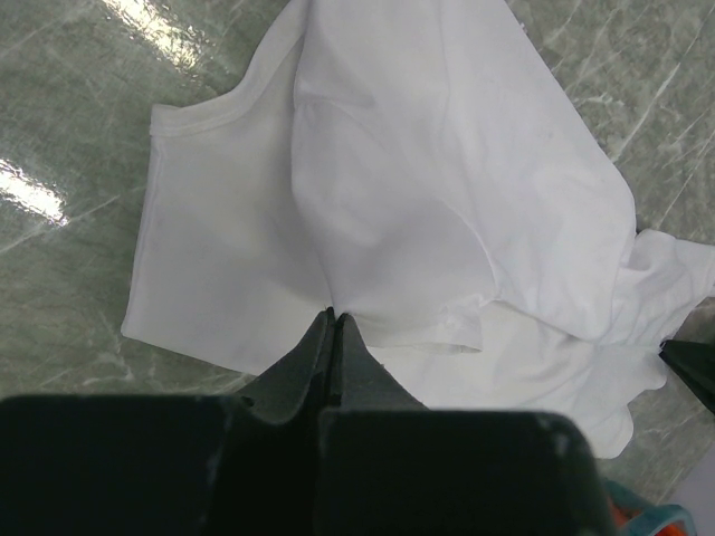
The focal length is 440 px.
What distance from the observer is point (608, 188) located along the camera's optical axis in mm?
341

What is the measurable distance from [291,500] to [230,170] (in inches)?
7.67

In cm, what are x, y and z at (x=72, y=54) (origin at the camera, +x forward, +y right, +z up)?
(18.3, -12.0, 9.2)

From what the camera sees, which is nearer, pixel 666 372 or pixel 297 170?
pixel 297 170

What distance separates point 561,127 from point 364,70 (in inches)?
6.44

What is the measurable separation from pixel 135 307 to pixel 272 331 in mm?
79

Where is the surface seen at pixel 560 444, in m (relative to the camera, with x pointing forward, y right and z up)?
(0.032, 0.015, -0.013)

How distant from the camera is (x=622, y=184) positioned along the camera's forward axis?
0.346m

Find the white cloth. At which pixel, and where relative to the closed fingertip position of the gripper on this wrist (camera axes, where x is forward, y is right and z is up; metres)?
[447,201], offset (0.119, 0.062, 0.060)

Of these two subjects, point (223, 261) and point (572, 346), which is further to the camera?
point (572, 346)

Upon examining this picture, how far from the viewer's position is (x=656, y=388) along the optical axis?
50.1cm

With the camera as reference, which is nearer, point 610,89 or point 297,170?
point 297,170

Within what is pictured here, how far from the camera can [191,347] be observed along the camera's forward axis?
0.253 meters

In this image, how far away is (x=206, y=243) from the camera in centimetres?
23.6

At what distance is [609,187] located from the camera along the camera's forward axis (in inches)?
13.44

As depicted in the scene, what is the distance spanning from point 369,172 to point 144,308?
0.463 ft

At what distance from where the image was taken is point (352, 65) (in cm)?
22.0

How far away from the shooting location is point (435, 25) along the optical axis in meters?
0.234
